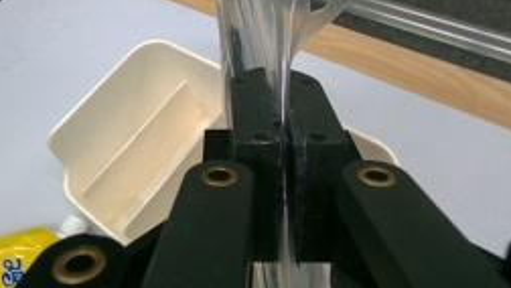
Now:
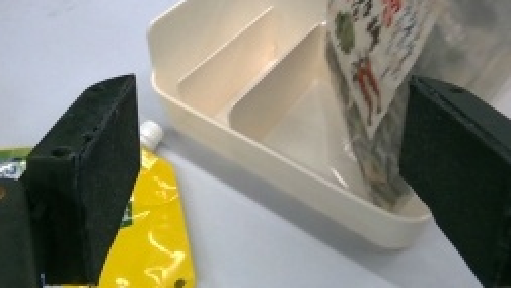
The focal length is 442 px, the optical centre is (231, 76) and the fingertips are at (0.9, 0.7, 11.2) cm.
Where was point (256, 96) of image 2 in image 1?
[154, 204]
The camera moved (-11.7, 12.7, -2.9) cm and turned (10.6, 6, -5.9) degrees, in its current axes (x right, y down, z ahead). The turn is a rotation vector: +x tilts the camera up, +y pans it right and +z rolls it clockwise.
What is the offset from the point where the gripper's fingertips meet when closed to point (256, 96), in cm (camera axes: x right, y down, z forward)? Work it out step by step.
Same point in image 1: (154, 204)
Lens distortion: small
Without the rotation = (154, 204) rotated by (-10.6, -6, 5.9) degrees = (79, 291)
Parallax in y = 291 − 96 = 195 px
Pixels from centre = 291 − 76 = 215 px
Depth = (focal length × move down − pixels from centre × move ahead) / parallax = (442 × 12.7 − 215 × (-2.9)) / 195 = (5613.4 − (-623.5)) / 195 = 6236.9 / 195 = 32.0 cm
Right of the camera = (x − centre x) × depth / focal length = (256 − 231) × 32.0 / 442 = 1.8 cm
Down from the camera = (y − centre y) × depth / focal length = (96 − 76) × 32.0 / 442 = 1.4 cm
Offset = (right, down, depth) − fingertips = (1.8, 1.4, 32.0) − (0.9, 0.7, 11.2) = (0.9, 0.7, 20.8) cm
Is that point where the fingertips would close? no
